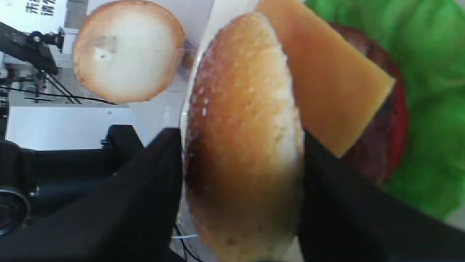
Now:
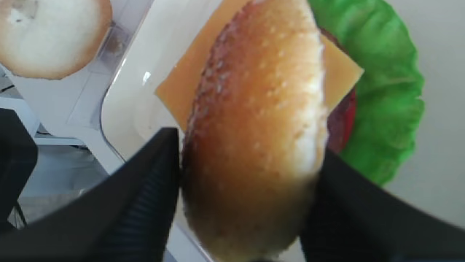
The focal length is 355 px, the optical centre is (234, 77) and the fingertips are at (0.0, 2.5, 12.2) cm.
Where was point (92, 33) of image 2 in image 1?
[169, 54]
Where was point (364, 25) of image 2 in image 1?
[412, 17]
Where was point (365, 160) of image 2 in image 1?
[425, 182]
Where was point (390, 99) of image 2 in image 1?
[449, 107]
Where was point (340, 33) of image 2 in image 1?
[386, 29]
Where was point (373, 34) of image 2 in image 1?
[424, 27]
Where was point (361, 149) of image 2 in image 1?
[419, 170]
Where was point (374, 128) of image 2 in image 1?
[434, 144]
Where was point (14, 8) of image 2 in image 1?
[96, 47]
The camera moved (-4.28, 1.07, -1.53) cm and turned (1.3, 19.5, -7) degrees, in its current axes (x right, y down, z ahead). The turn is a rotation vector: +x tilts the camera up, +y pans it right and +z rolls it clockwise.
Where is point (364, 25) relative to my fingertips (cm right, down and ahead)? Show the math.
Same point in image 1: (412, 17)
Lens distortion: small
With the camera's turn undone = (412, 17) rotated by (-1.3, -19.5, 7) degrees = (283, 44)
Shift in x = 283 - 364 = -81 px
Pixels from centre = 283 - 234 = 49 px
Depth = (focal length * move right - pixels from centre * move ahead) / shift = (355 * (-4.28) - 49 * (-1.53)) / (-81) = (-1519.4 - (-74.97)) / (-81) = -1444.43 / (-81) = 17.8 cm
Right of the camera = (x - centre x) * depth / focal length = (364 - 234) * 17.8 / 355 = 6.5 cm
Down from the camera = (y - centre y) * depth / focal length = (25 - 77) * 17.8 / 355 = -2.6 cm
From the fingertips = (right, down, depth) - fingertips = (6.5, -2.6, 17.8) - (0.0, 2.5, 12.2) = (6.5, -5.1, 5.6) cm
Between the fingers? no
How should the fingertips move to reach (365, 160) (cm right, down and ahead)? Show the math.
Same point in image 1: (425, 182)
Lens distortion: small
With the camera's turn undone = (425, 182) rotated by (-1.3, -19.5, 7) degrees = (277, 193)
Shift in x = 277 - 365 = -88 px
Pixels from centre = 277 - 234 = 43 px
Depth = (focal length * move right - pixels from centre * move ahead) / shift = (355 * (-4.28) - 43 * (-1.53)) / (-88) = (-1519.4 - (-65.79)) / (-88) = -1453.61 / (-88) = 16.5 cm
Right of the camera = (x - centre x) * depth / focal length = (365 - 234) * 16.5 / 355 = 6.1 cm
Down from the camera = (y - centre y) * depth / focal length = (160 - 77) * 16.5 / 355 = 3.9 cm
From the fingertips = (right, down, depth) - fingertips = (6.1, 3.9, 16.5) - (0.0, 2.5, 12.2) = (6.1, 1.4, 4.3) cm
Between the fingers? no
